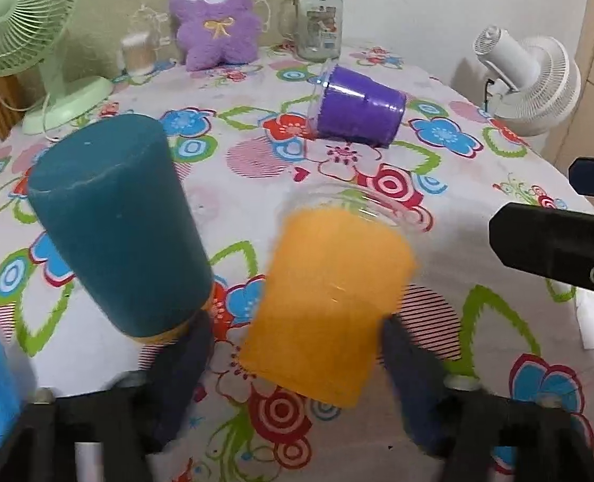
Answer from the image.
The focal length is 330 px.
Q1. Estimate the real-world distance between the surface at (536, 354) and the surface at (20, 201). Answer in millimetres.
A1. Roughly 455 mm.

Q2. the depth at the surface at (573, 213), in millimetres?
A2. Roughly 61 mm.

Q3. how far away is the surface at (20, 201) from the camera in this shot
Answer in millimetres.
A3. Roughly 246 mm.

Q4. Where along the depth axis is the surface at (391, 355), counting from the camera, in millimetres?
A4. Roughly 100 mm.

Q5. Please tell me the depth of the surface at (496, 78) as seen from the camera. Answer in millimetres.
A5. Roughly 580 mm.

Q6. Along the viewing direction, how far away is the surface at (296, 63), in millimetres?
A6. Roughly 458 mm.

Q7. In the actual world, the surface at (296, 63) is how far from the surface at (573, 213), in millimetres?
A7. Roughly 487 mm.

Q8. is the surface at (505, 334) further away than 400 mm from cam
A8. No.

